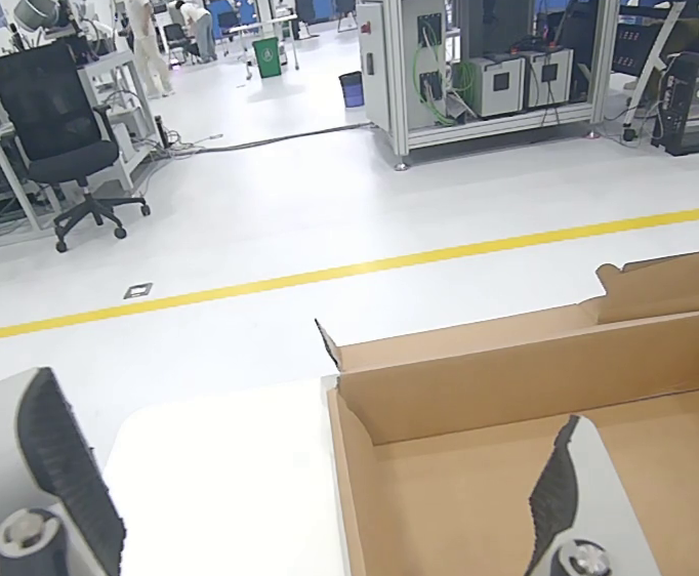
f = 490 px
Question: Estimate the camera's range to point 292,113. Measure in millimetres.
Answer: That's 4534 millimetres.

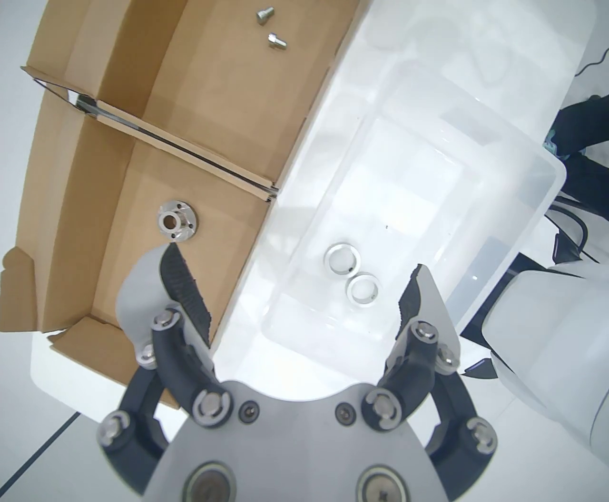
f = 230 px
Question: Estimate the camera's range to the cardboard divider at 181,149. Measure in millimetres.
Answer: That's 234 millimetres.

